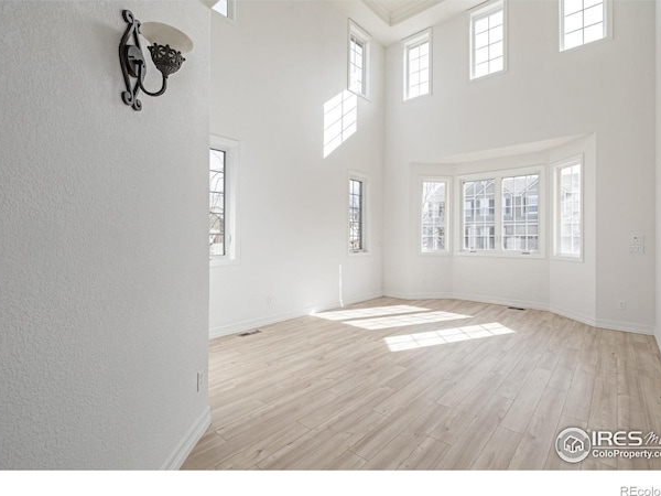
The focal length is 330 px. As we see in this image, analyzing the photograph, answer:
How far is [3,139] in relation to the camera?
2.68 feet

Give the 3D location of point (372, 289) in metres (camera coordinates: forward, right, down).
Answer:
(6.36, 0.82, 0.79)

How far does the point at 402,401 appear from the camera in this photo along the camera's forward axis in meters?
2.34

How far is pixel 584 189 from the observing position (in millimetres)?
4502

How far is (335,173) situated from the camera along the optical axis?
18.0 feet

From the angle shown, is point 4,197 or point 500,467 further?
point 500,467

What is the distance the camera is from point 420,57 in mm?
6300

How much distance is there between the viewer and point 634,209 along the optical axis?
4.02 meters

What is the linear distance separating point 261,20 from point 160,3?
3.33 meters

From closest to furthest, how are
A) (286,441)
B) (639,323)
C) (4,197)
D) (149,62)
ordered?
(4,197)
(149,62)
(286,441)
(639,323)

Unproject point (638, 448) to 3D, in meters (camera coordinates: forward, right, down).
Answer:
(1.81, 1.71, 1.11)

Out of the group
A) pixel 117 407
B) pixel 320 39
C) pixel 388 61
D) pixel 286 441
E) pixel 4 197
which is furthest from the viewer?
pixel 388 61

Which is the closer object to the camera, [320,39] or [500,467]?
[500,467]

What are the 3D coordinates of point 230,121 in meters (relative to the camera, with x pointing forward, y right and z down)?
(3.98, -1.17, -1.49)

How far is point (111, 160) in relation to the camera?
3.97 ft

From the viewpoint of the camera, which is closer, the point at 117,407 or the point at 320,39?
the point at 117,407

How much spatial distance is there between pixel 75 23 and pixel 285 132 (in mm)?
3702

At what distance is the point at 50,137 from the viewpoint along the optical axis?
953 millimetres

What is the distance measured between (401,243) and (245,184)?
3.37 m

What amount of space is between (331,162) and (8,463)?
503 cm

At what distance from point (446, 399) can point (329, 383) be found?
0.89 meters

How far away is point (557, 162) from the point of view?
500 cm

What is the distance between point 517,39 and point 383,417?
5775 mm
